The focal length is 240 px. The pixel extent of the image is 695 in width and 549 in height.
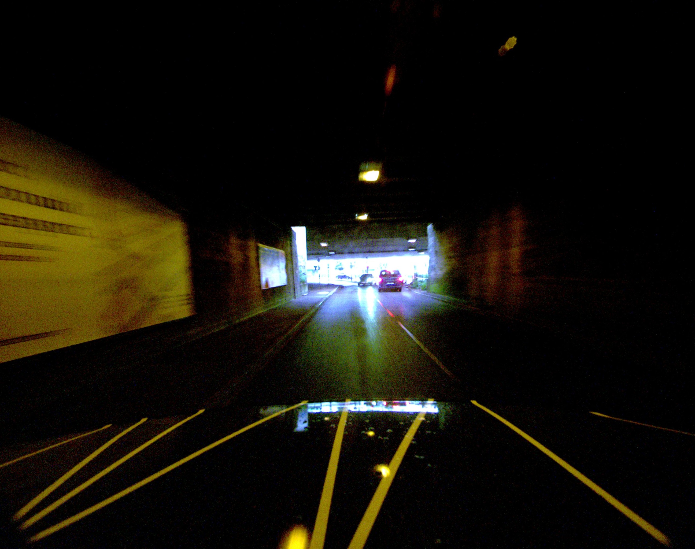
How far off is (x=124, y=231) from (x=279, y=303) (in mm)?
7977

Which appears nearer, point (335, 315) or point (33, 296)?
point (33, 296)

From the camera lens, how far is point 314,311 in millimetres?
10312

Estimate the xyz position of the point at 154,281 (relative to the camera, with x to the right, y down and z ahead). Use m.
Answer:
(-3.49, 0.07, 4.38)

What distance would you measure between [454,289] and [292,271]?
9.07 m

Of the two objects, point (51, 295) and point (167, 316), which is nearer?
point (51, 295)

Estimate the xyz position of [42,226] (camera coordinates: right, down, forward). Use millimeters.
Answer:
(-3573, -585, 2843)

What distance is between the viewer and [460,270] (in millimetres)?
11458

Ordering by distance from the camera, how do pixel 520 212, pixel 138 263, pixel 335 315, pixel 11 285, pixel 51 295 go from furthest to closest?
pixel 335 315
pixel 520 212
pixel 138 263
pixel 51 295
pixel 11 285

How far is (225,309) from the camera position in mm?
6767

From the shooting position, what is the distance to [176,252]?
4956 mm

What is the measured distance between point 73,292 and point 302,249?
1621 centimetres

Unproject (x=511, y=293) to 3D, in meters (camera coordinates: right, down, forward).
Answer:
(5.14, 0.51, 7.71)

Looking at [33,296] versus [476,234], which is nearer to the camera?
[33,296]

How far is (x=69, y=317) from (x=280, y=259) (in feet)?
30.8

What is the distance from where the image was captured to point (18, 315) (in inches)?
102

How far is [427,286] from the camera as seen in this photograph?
16.1 metres

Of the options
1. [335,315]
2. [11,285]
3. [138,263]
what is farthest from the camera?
[335,315]

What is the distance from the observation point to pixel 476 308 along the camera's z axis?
9.92 meters

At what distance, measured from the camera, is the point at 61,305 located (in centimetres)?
297

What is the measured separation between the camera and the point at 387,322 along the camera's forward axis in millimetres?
8457

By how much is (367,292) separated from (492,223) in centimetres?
1280

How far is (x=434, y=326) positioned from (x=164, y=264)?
7122mm
